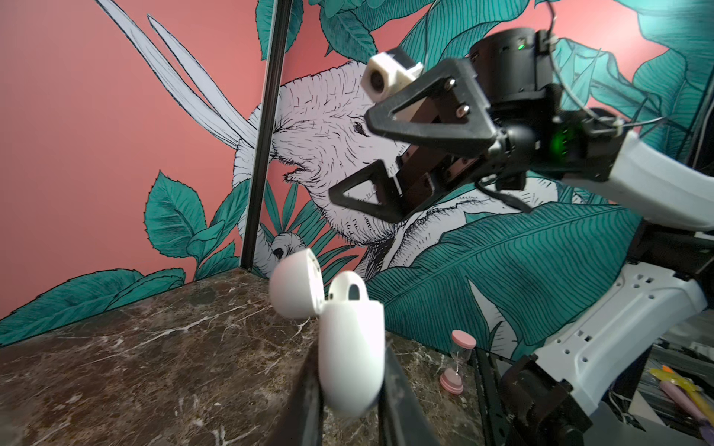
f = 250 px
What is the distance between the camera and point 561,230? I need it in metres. 0.573 m
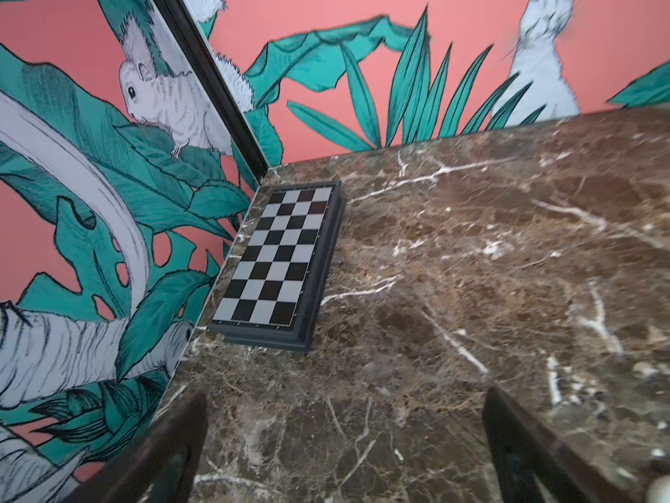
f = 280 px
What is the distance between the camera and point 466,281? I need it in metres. 0.331 m
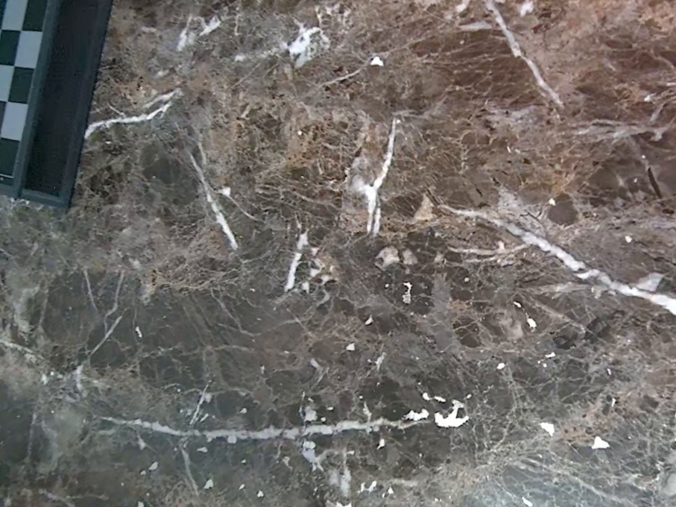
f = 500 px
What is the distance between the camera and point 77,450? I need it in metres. 0.456 m
